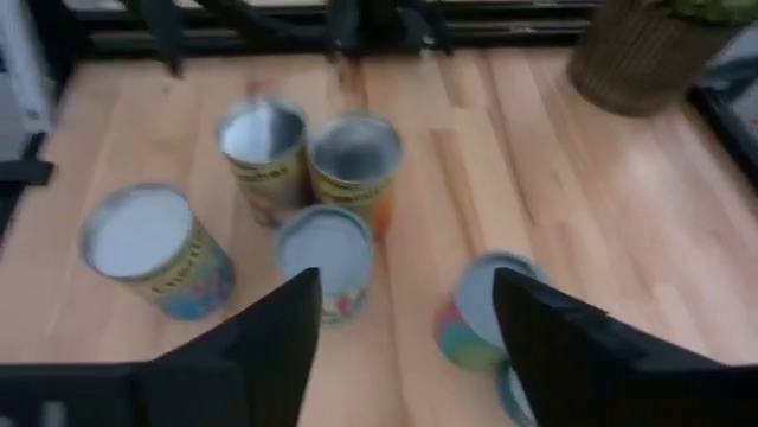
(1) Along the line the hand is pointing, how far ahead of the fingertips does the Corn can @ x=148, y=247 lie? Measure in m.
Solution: 0.121 metres
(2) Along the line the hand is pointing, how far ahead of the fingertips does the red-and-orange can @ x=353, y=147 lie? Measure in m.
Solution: 0.182 metres
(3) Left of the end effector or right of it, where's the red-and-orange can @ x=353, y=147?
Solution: Left
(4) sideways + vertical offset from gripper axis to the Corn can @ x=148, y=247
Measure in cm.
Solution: Left 15.4 centimetres; down 4.6 centimetres
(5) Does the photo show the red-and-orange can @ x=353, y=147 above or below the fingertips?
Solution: Above
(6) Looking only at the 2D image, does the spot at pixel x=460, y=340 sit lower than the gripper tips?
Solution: Yes
